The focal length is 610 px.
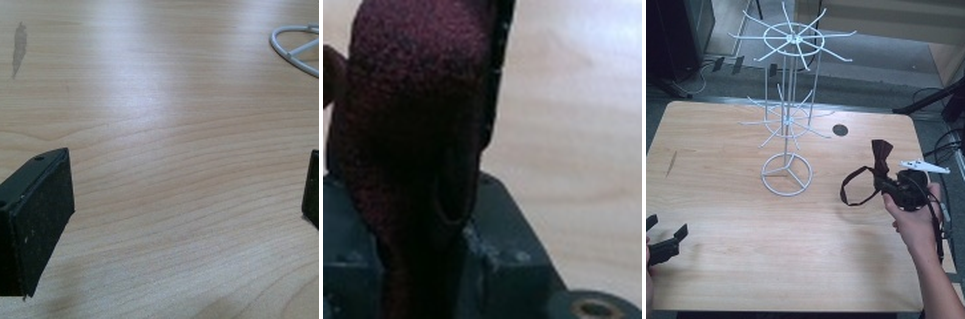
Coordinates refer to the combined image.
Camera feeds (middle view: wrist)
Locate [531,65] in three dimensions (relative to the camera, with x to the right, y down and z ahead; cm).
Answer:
(1.9, -4.0, 27.3)

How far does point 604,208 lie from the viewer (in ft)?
0.77

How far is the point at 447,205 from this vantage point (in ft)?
0.28

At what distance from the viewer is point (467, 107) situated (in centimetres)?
7.9

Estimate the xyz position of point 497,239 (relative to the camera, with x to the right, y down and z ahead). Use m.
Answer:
(0.002, 0.011, 0.085)

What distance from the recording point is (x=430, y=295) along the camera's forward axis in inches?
3.61

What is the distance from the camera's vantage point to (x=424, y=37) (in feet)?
0.24

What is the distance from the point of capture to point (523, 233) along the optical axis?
0.09 metres

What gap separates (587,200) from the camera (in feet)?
0.78

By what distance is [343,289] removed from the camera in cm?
7.5

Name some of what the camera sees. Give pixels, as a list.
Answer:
- bow tie [422, 116]
